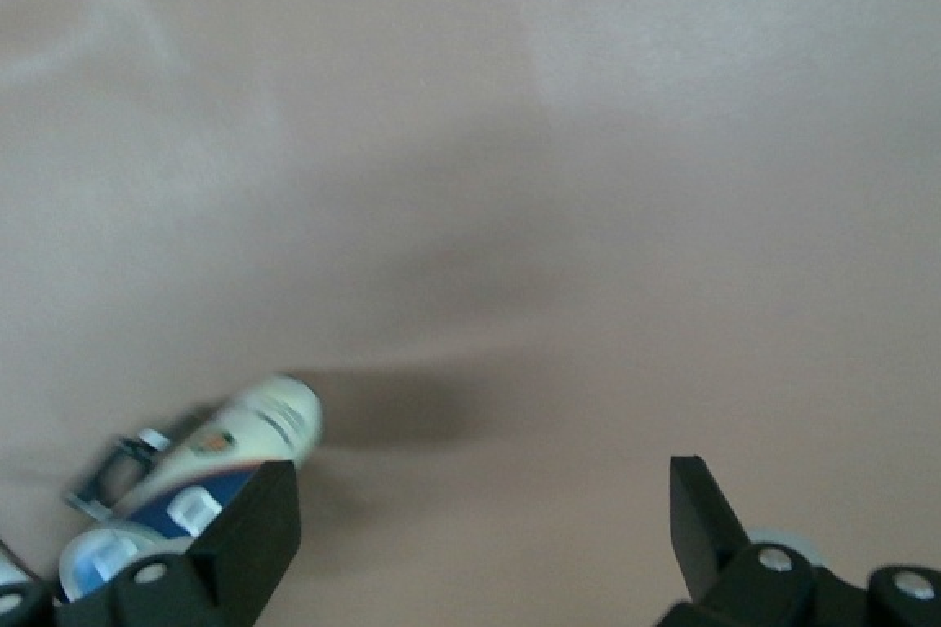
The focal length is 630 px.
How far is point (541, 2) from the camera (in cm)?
46.9
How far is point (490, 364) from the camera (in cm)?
54.1
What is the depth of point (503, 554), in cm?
58.4
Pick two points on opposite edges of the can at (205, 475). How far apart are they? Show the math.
Actual size ≈ 21.7 cm
Edge pixels: (60, 580), (316, 396)
Size in pixels = √((316 − 60)² + (580 − 396)²) = 315 px
